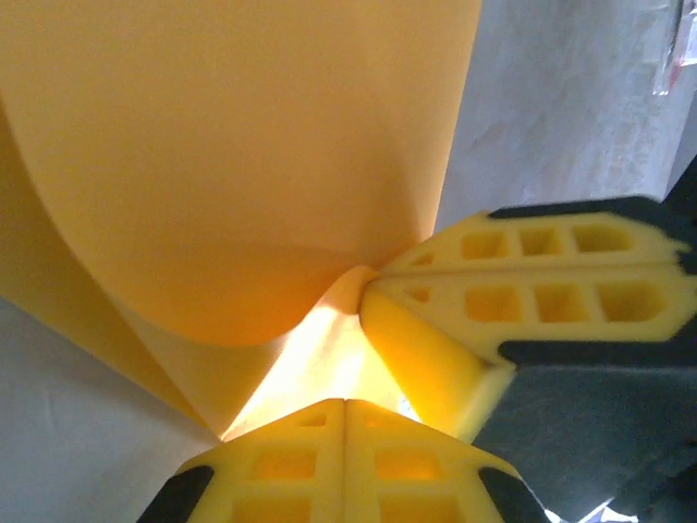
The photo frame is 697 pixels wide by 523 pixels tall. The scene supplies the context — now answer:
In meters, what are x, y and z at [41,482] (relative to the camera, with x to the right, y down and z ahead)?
(-0.043, 0.031, 0.061)

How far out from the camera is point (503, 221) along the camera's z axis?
10.5cm

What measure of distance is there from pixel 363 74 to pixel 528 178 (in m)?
0.106

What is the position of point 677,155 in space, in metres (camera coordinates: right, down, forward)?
(0.389, -0.127, 0.490)

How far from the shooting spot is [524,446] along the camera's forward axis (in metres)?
0.083

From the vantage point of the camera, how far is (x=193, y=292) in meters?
0.071

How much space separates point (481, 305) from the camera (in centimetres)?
9.0

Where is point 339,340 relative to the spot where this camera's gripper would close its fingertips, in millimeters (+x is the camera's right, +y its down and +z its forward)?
(-1, -16, 11)

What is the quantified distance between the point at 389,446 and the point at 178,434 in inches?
1.49

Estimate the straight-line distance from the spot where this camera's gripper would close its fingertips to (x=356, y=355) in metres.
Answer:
0.021

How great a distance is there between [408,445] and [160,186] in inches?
2.23

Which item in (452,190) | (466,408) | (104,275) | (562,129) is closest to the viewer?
(104,275)

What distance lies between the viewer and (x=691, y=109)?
0.454 meters

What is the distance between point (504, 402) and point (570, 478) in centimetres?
2.8

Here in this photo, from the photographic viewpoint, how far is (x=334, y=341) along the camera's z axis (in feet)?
0.338

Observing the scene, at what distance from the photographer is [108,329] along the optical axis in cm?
6.2

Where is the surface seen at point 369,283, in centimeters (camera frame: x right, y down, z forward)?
(0.7, 0.4, 10.2)

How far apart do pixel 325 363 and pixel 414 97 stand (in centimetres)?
6.6

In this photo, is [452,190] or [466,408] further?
[452,190]

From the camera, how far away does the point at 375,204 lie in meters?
0.100

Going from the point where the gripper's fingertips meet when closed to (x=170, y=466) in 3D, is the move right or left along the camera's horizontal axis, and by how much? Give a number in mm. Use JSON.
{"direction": "left", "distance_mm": 32}

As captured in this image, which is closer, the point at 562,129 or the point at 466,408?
the point at 466,408

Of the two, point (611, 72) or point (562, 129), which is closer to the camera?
point (562, 129)

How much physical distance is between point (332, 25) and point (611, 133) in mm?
229

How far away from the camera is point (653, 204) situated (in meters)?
0.099

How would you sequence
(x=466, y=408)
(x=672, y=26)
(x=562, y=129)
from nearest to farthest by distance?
(x=466, y=408) → (x=562, y=129) → (x=672, y=26)

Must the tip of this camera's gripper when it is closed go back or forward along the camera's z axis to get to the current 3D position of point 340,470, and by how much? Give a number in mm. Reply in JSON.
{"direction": "back", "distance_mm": 30}
